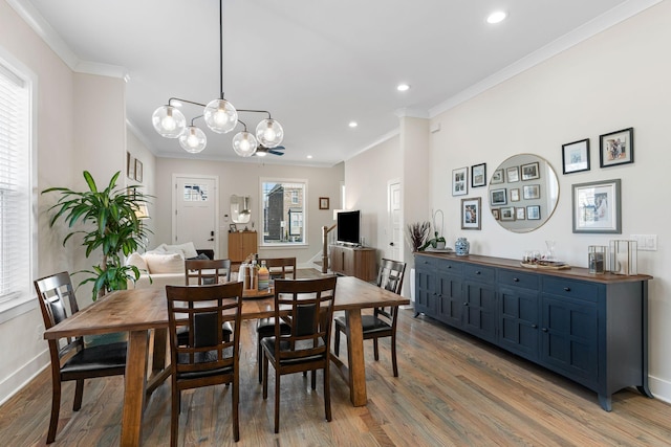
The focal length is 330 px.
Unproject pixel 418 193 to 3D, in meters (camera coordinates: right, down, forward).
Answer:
(1.24, -0.45, 4.93)

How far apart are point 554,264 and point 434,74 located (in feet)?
7.80

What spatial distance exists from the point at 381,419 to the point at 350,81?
3.47 meters

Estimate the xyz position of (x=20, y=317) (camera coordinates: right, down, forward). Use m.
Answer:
(-2.47, 0.74, 2.60)

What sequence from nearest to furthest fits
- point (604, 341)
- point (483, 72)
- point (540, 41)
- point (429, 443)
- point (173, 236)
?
1. point (429, 443)
2. point (604, 341)
3. point (540, 41)
4. point (483, 72)
5. point (173, 236)

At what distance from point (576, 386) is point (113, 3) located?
15.5 feet

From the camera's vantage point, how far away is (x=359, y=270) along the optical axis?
262 inches

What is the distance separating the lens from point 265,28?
289 centimetres

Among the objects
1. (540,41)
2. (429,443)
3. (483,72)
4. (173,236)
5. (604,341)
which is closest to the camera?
(429,443)

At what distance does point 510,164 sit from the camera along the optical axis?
3.67m

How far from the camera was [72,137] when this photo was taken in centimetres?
346

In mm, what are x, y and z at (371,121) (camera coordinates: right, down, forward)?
(603, -1696, 5520)

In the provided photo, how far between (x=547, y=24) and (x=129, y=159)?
18.9ft

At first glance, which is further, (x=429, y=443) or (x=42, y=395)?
(x=42, y=395)

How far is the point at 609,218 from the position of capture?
2707 millimetres

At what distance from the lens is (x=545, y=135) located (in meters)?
3.27

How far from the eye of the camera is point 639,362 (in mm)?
2453

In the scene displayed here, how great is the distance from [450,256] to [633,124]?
2022mm

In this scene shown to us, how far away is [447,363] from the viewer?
10.0 ft

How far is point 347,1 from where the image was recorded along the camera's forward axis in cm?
254

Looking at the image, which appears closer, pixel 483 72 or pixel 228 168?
pixel 483 72

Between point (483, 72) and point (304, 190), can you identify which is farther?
point (304, 190)

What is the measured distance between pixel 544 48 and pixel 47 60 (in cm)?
460
